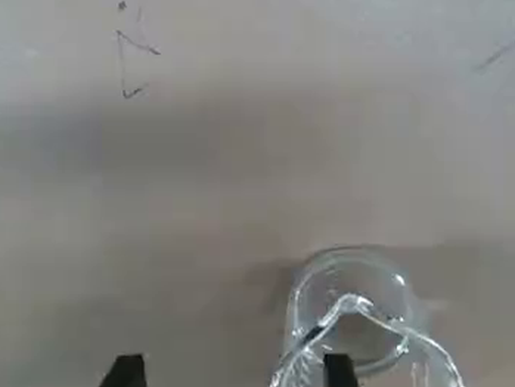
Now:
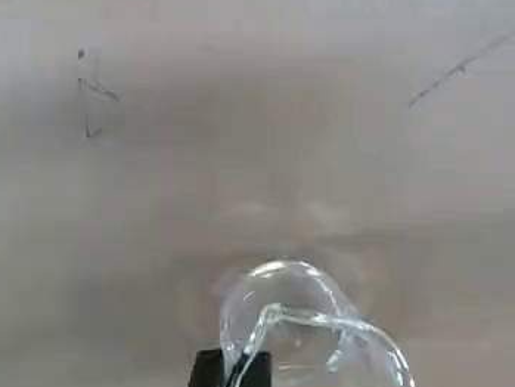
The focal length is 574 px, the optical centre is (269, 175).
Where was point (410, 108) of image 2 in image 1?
[476, 76]
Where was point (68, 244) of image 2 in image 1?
[89, 214]
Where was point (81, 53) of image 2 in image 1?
[122, 5]
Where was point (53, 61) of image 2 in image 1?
[87, 8]
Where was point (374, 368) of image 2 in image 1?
[418, 369]
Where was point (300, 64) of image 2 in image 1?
[357, 22]
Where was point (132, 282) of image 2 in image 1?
[156, 260]
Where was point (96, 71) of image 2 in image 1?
[133, 21]
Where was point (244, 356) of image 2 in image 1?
on the gripper
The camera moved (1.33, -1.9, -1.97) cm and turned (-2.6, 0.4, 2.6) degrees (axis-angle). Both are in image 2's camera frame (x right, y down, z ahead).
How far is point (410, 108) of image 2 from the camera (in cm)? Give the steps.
Match in image 1: (476, 76)
Lens distortion: small
Without the rotation = (476, 76) rotated by (2.6, -0.4, -2.6) degrees = (468, 40)
Shift in y = 40 − 108 = -68 px
Pixels from centre = 40 − 175 = -135 px
Depth = (focal length × move down − pixels from centre × move ahead) / shift = (574 × (-1.9) − (-135) × (-1.97)) / (-68) = (-1090.6 − 265.95) / (-68) = -1356.55 / (-68) = 19.9 cm
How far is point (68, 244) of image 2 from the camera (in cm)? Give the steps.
Match in image 1: (89, 214)
Lens distortion: small
Without the rotation = (89, 214) rotated by (2.6, -0.4, -2.6) degrees = (86, 196)
Shift in y = 196 − 244 = -48 px
Pixels from centre = 196 − 175 = 21 px
Depth = (focal length × move down − pixels from centre × move ahead) / shift = (574 × (-1.9) − 21 × (-1.97)) / (-48) = (-1090.6 − (-41.37)) / (-48) = -1049.23 / (-48) = 21.9 cm
